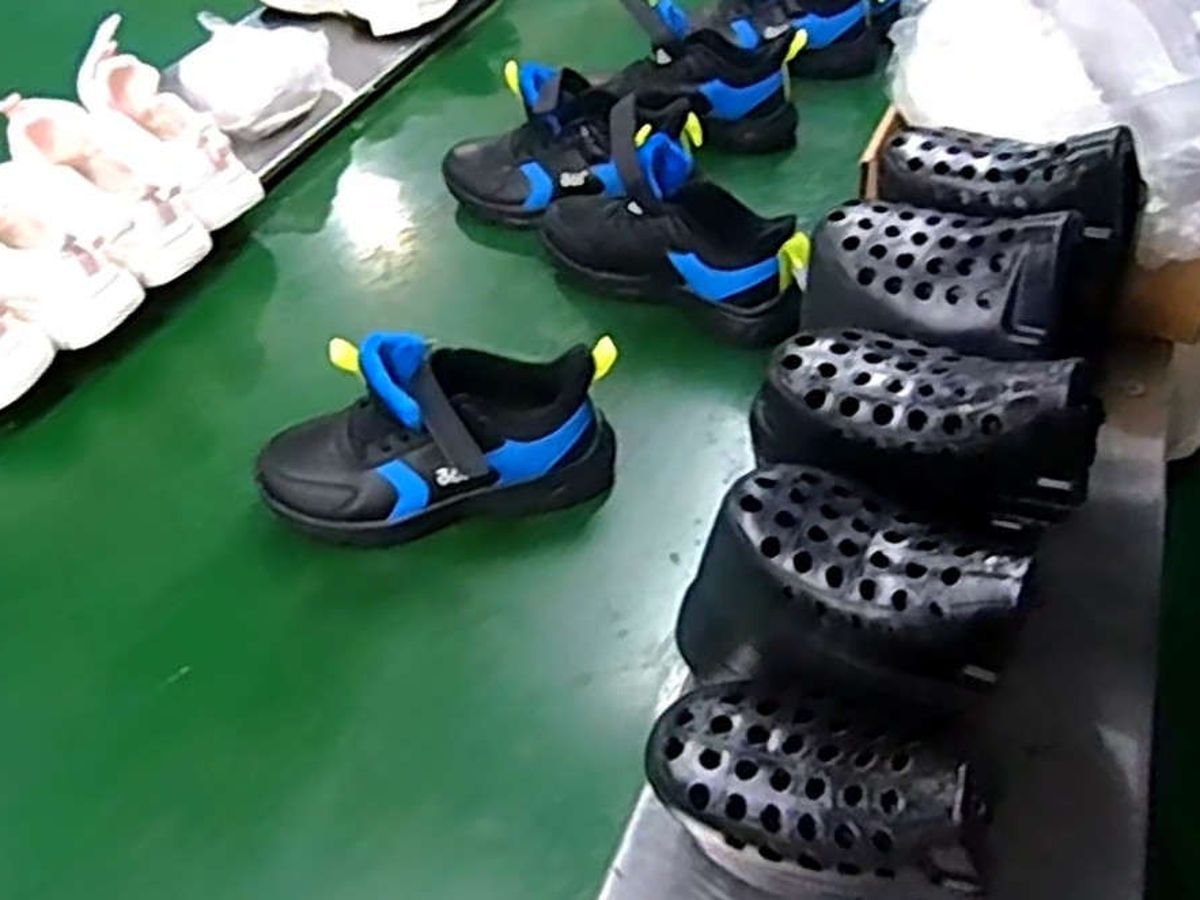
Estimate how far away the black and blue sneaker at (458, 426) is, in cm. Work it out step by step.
Edge pixels: (257, 456), (614, 465)
Physical size across the line of sight ≈ 23.6 cm
Size in the image = √((614 - 257)² + (465 - 456)²) = 357 px
Focal length ≈ 1040 px
Depth = focal length × physical size / size in the image = 1040 × 23.6 / 357 = 68.8 cm
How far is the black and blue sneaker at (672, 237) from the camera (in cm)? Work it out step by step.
Edge pixels: (564, 197), (781, 339)
Physical size across the line of sight ≈ 21.2 cm
Size in the image = √((781 - 564)² + (339 - 197)²) = 259 px
Depth = focal length × physical size / size in the image = 1040 × 21.2 / 259 = 85.1 cm
